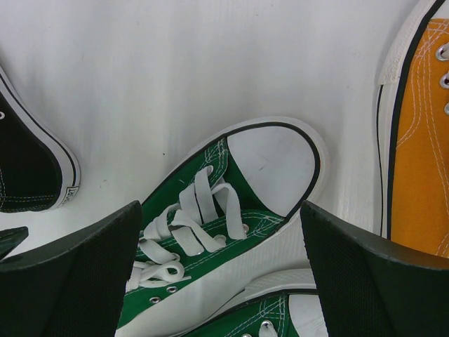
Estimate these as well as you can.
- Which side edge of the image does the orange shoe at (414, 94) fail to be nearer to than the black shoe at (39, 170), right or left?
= left
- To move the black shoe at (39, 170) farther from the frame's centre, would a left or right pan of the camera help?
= right
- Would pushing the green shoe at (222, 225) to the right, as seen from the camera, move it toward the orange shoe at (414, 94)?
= yes
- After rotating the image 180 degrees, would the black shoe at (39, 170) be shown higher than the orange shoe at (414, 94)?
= yes
